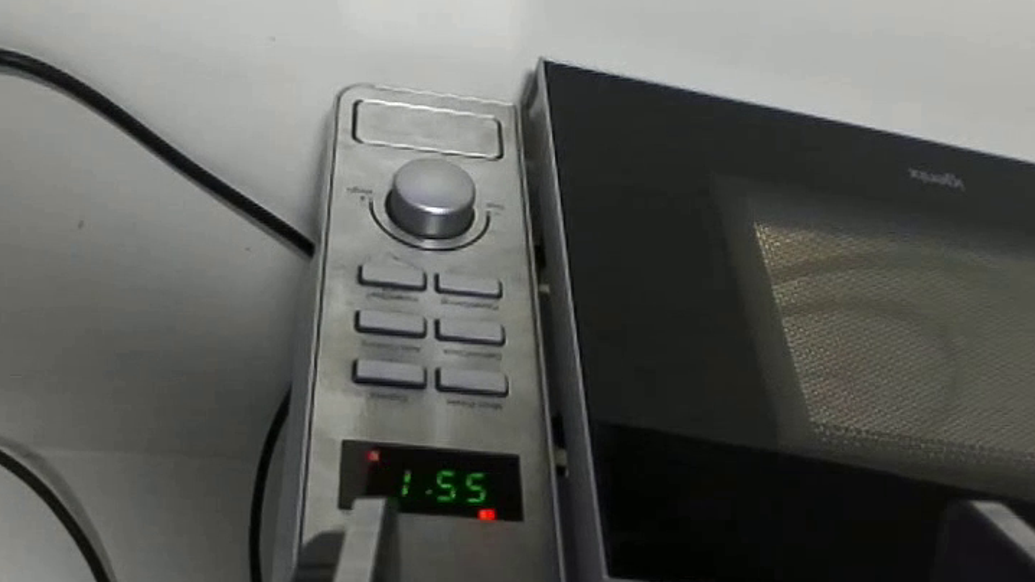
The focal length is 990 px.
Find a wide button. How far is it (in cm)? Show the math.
Pixel: (389, 375)
Edges: (353, 370), (426, 378)
Apparent size = √((426 - 353)² + (378 - 370)²) = 73 px
True size ≈ 2.3 cm
Distance = focal length × true size / apparent size = 990 × 2.3 / 73 = 31.2 cm
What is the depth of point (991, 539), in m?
0.146
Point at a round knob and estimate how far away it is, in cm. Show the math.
Pixel: (434, 190)
Edges: (387, 198), (474, 198)
Apparent size = 474 - 387 = 87 px
True size ≈ 3.2 cm
Distance = focal length × true size / apparent size = 990 × 3.2 / 87 = 36.4 cm
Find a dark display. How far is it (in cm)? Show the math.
Pixel: (447, 483)
Edges: (340, 474), (521, 488)
Apparent size = √((521 - 340)² + (488 - 474)²) = 182 px
True size ≈ 5.5 cm
Distance = focal length × true size / apparent size = 990 × 5.5 / 182 = 29.9 cm
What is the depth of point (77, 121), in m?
0.435
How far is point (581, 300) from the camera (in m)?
0.324
